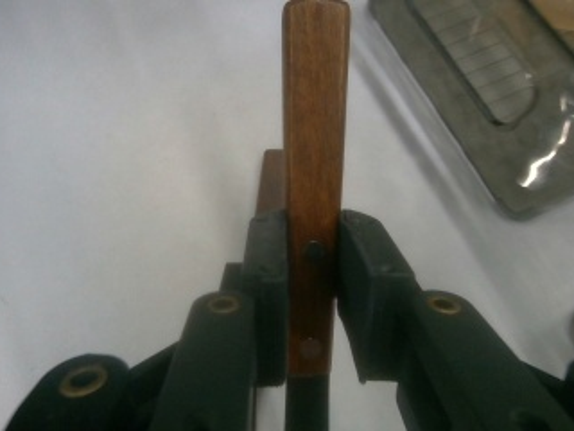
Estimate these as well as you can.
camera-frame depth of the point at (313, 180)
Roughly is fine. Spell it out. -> Eighty-five millimetres
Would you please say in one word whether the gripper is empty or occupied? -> Occupied
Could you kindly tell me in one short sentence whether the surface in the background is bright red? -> No, the surface is whitish.
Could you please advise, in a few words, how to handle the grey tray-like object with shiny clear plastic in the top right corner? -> Gently, without crushing the plastic.
